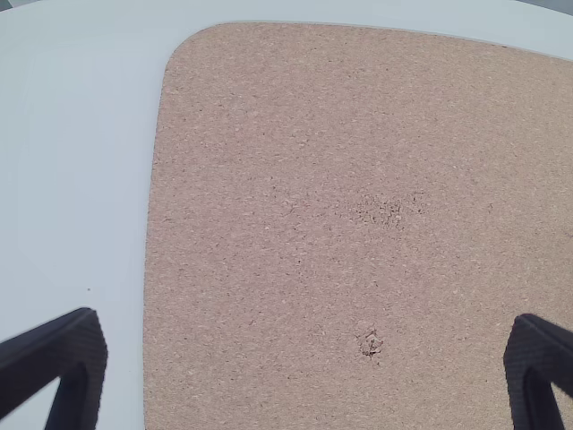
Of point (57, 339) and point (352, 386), point (352, 386) is lower.
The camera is 25.8 cm above the table.
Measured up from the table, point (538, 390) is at 17.2 cm.
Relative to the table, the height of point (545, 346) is 17.9 cm.
